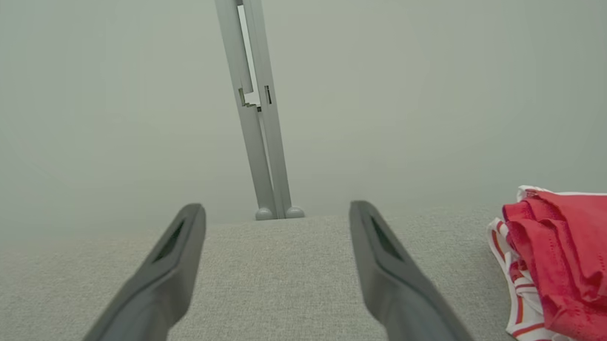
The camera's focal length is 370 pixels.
estimated 3D distance, pixel x=309, y=174 to pixel x=541, y=55	450 mm
3D distance between pixel x=68, y=208 and pixel x=143, y=289	942 mm
proximity winner pixel x=143, y=289 vs pixel x=68, y=208	pixel x=143, y=289
est. distance pixel x=292, y=132 to pixel x=294, y=287	438 mm
pixel x=309, y=174 distance from viewpoint	761 mm
pixel x=541, y=55 z distance from camera	653 mm
